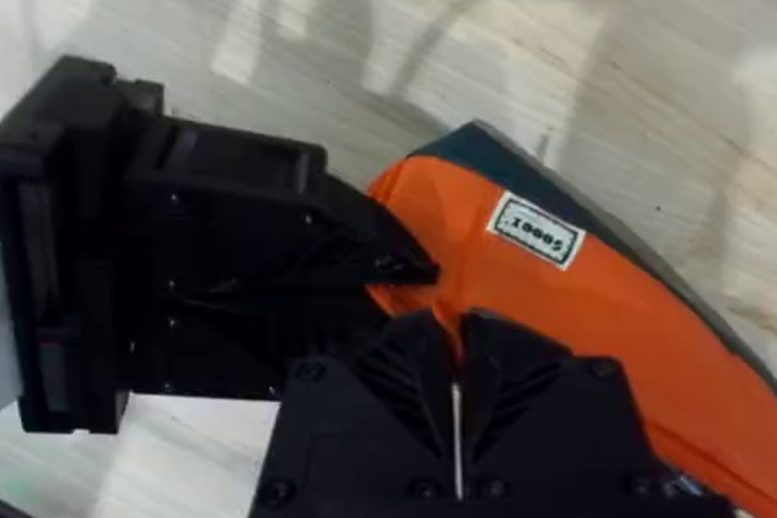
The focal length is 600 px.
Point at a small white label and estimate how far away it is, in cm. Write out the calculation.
Position in the image: (519, 223)
Edges: (495, 209), (576, 251)
Size in pixels = √((576 − 495)² + (251 − 209)²) = 91 px
Physical size ≈ 3.7 cm
Depth = focal length × physical size / size in pixels = 600 × 3.7 / 91 = 24.4 cm
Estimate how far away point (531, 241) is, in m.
0.238
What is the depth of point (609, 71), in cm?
25.6
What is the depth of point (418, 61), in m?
0.268
